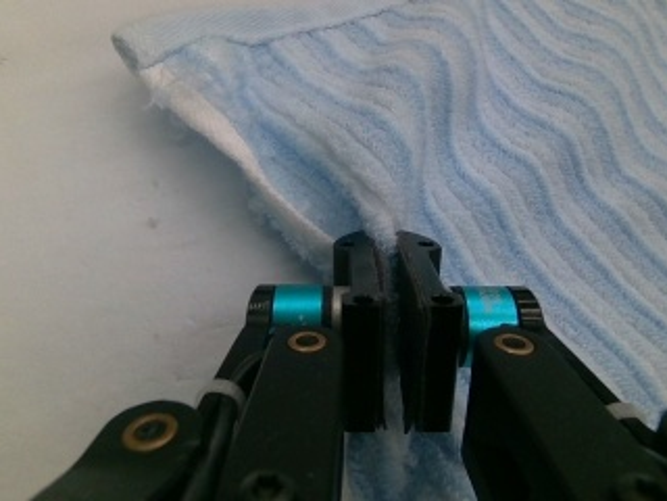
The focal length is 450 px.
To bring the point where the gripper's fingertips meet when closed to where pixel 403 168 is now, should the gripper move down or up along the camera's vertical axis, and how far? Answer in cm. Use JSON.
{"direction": "up", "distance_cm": 2.9}

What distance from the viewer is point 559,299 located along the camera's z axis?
0.108m

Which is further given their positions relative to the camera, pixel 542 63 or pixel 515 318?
pixel 542 63

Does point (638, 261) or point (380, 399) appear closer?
point (380, 399)

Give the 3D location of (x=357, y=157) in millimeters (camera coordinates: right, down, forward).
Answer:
(6, -23, 111)

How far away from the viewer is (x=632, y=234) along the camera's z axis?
141 mm

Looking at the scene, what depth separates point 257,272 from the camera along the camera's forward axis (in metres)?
0.111

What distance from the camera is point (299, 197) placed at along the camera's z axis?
0.351 ft

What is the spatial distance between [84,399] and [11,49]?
4.47 inches

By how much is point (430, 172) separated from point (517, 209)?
0.026 meters

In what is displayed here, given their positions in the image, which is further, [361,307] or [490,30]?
[490,30]

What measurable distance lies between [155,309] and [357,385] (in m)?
0.053

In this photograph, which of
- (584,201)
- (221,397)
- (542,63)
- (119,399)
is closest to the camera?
(221,397)

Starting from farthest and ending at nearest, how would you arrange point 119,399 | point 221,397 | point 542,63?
point 542,63, point 119,399, point 221,397

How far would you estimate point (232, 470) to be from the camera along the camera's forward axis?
4.8cm

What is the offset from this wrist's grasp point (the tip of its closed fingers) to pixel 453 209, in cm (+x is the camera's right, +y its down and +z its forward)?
(2.1, -1.8, 0.7)

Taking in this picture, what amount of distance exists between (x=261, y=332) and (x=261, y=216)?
35 millimetres

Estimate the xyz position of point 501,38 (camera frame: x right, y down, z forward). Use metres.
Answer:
(0.067, -0.085, 0.179)

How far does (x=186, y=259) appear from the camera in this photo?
11.2 cm

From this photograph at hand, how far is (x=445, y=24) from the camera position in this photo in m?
0.167

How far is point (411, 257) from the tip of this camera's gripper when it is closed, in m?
0.025

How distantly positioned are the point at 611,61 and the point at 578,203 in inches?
3.61

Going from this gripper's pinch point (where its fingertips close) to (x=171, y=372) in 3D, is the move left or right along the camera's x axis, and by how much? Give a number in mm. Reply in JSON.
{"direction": "left", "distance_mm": 46}

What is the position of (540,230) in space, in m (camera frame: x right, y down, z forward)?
(0.057, -0.005, 0.123)

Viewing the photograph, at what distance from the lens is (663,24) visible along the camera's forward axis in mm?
211

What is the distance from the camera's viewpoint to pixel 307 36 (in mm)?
147
